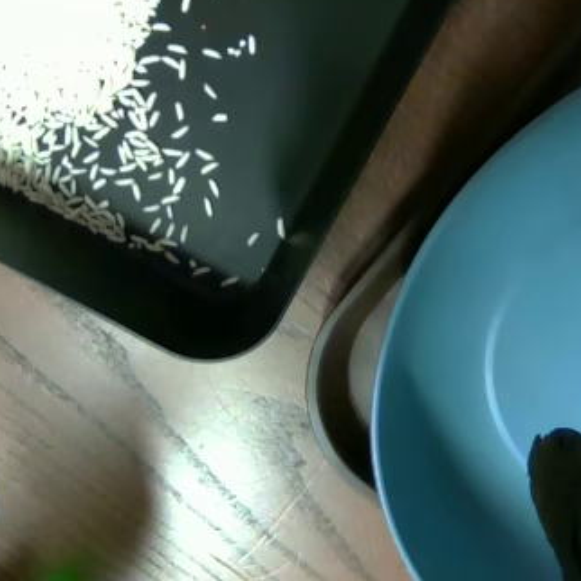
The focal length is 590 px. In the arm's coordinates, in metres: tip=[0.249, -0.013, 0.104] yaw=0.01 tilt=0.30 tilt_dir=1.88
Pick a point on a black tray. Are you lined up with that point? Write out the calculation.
Black tray: pixel (345, 11)
Where the gripper would land: (276, 325)
Error right in the image: about 0.019 m
Error up in the image: about 0.094 m
Image right, in the arm's axes = (cos(yaw), sin(yaw)) = (cos(0.01), sin(0.01)) = (1.000, 0.010)
Image up, in the arm's axes = (-sin(yaw), cos(yaw)) = (-0.010, 1.000)
Move = error right * image right + error up * image up = 0.019 * (1.000, 0.010) + 0.094 * (-0.010, 1.000) = (0.018, 0.094) m
Goal = tip + move = (0.249, -0.013) + (0.018, 0.094) = (0.267, 0.081) m
Length of the move = sqrt(0.018^2 + 0.094^2) = 0.096 m
Lined up (within 0.02 m)? 0.096 >= 0.02, so no
